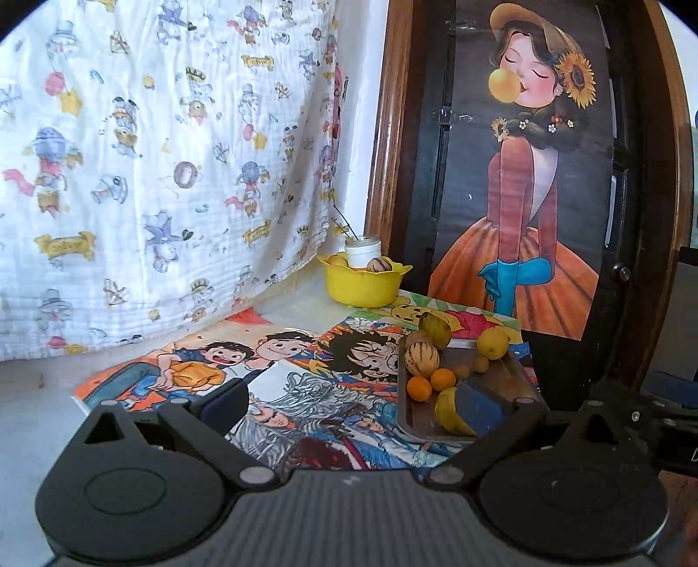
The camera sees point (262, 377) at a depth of 39.0 centimetres.
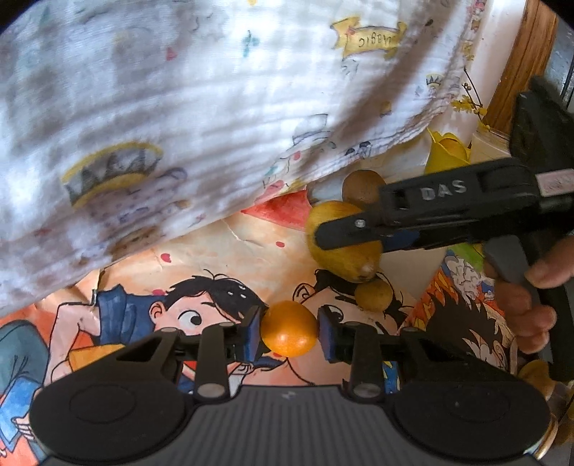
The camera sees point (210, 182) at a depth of 11.7 centimetres.
